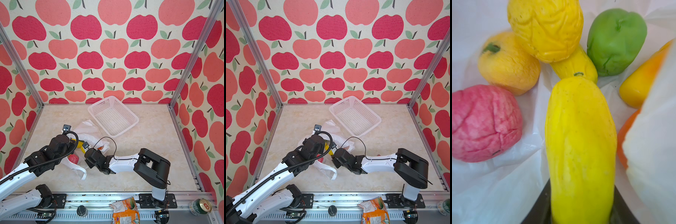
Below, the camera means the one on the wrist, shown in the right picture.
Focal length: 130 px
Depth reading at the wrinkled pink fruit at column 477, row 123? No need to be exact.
4 inches.
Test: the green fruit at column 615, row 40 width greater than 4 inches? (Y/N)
N
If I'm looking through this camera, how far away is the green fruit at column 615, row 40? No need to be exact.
Around 5 inches.
